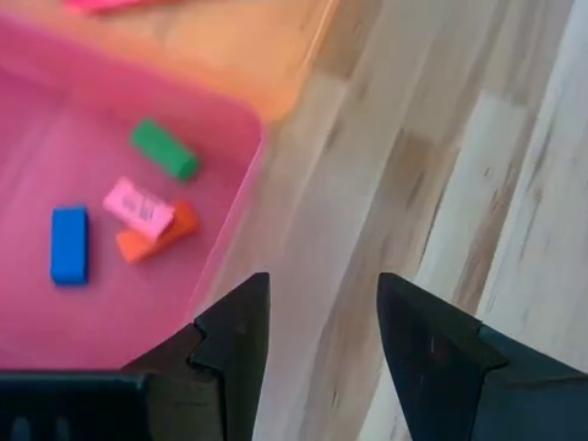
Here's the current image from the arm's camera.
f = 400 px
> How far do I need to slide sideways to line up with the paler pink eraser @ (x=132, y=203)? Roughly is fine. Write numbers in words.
Left by one hundred eleven millimetres.
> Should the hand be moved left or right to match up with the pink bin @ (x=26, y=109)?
Left.
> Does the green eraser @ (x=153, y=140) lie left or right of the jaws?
Left.
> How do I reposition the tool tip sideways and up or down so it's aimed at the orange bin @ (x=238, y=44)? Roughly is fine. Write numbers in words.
Left by fifty millimetres, then up by seventy-nine millimetres.
